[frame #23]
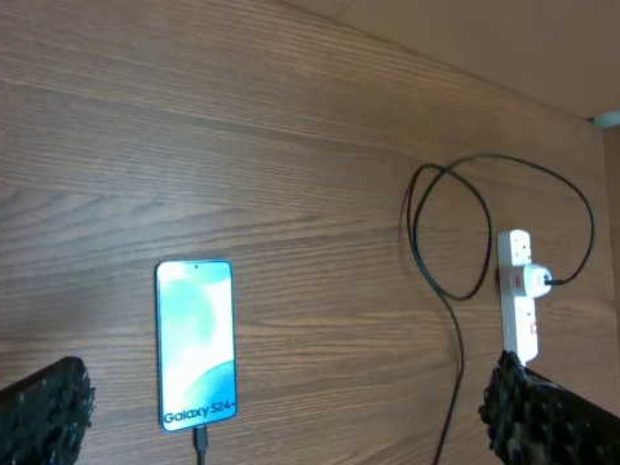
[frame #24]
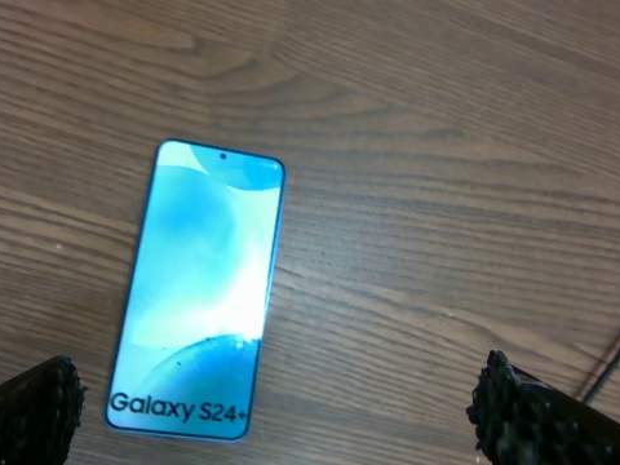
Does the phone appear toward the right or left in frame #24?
left
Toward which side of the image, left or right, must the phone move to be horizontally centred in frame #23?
right
